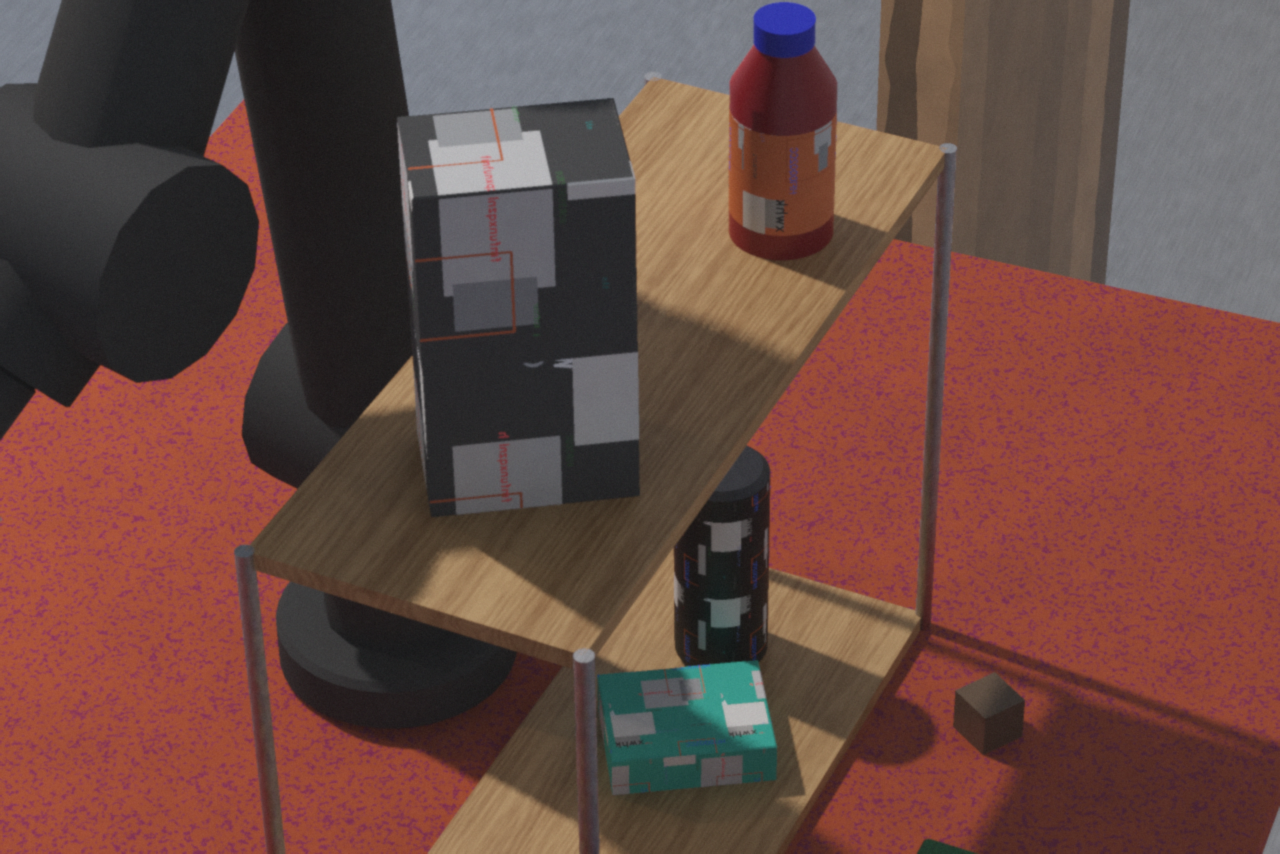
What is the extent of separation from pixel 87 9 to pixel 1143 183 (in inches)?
97.99

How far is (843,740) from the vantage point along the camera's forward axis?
1.917 meters

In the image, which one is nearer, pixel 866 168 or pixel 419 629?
pixel 866 168

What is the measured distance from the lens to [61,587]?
2.041 metres

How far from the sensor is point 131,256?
150.8 cm

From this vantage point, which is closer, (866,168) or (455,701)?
(866,168)

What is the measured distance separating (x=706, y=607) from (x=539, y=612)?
0.415 m

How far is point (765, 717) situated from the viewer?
189.4 centimetres

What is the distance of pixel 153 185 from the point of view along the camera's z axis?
4.935 ft

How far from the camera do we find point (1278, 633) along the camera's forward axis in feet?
6.555

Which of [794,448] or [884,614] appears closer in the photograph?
[884,614]

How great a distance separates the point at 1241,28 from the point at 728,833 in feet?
8.133

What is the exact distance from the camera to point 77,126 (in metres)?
1.530

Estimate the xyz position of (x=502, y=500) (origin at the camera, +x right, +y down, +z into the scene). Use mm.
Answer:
(-62, 33, 1570)

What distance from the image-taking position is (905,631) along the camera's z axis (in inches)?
78.27

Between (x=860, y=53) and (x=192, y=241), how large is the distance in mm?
2637

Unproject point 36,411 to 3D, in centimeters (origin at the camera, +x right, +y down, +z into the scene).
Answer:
(-37.8, -1.0, 217.5)
